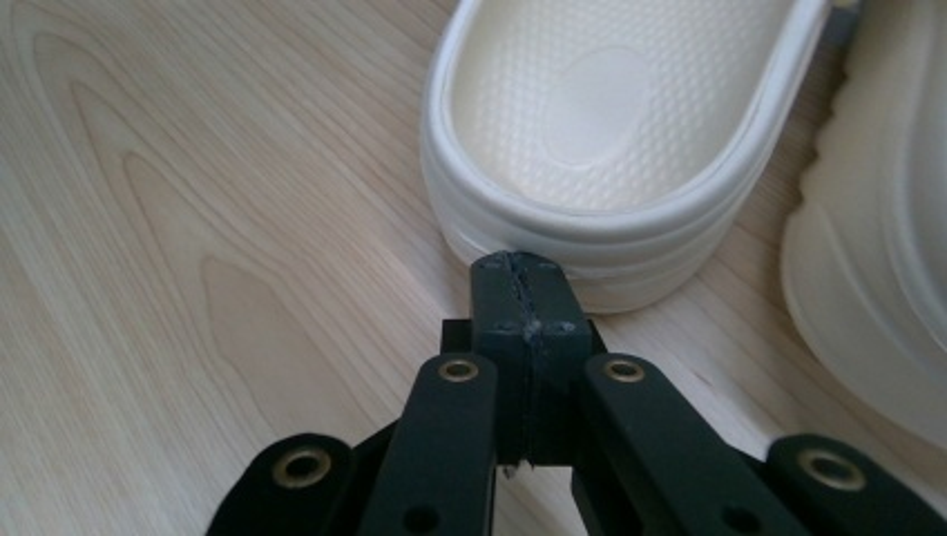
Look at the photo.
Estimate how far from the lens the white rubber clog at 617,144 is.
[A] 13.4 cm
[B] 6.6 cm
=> A
